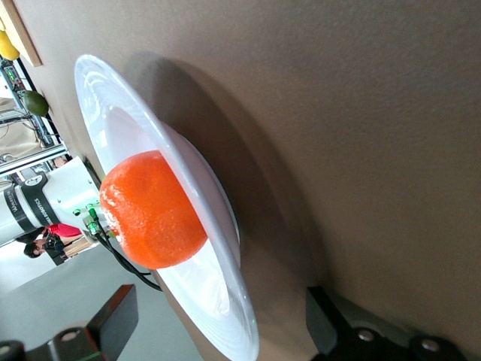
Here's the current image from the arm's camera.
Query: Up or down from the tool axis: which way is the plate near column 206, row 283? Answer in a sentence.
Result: In the tool frame, pointing straight at the plate near column 206, row 283 requires the gripper to move down.
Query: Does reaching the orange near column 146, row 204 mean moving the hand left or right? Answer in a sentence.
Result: The side of the gripper that the orange near column 146, row 204 is on is the left.
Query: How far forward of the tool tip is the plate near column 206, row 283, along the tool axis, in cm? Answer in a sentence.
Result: Counting only the direction the gripper points, the plate near column 206, row 283 is ahead of the jaw tips by 5.8 cm.
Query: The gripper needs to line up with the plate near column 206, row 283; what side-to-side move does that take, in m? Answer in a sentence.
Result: Seen from the wrist camera, the plate near column 206, row 283 is offset from the fingertips by 0.016 m left.
